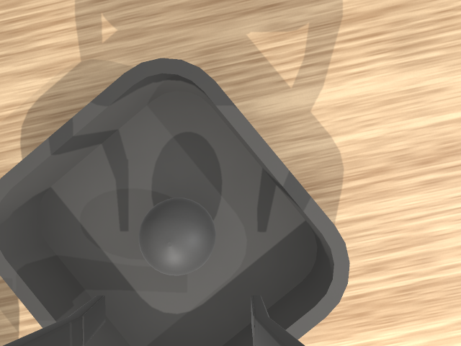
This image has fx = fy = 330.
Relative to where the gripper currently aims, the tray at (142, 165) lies 1 inch left and 3 inches up.
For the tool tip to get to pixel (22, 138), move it 4 inches left, 3 inches up and 1 inch forward.
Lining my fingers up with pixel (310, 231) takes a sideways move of 3 inches right.
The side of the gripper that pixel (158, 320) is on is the left.
